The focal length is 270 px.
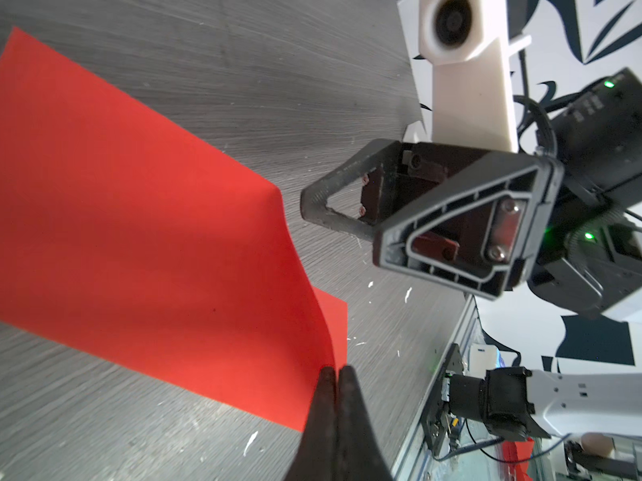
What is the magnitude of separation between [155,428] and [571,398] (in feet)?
1.47

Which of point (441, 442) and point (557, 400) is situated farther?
point (441, 442)

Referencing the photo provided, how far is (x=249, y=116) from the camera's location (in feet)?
0.82

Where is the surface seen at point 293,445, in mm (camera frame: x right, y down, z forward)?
(-23, 169, 246)

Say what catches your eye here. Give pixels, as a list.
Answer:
- curling red sheet (127, 229)

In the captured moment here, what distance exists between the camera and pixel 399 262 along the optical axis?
115mm

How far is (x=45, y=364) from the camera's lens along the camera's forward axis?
0.471ft

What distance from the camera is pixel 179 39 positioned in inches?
8.29

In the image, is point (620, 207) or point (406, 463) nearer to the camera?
point (620, 207)

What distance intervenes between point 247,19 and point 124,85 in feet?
0.48

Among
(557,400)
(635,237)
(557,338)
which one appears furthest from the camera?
(557,338)

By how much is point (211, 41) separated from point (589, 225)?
1.044 feet

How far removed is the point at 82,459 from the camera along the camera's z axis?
15.0 centimetres

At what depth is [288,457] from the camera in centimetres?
24.0

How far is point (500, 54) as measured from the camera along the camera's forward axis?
0.11m

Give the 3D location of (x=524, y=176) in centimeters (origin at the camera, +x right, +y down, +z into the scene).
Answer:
(9.3, -2.8, 11.7)

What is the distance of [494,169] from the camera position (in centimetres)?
11.4

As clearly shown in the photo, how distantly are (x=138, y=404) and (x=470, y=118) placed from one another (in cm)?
24.3
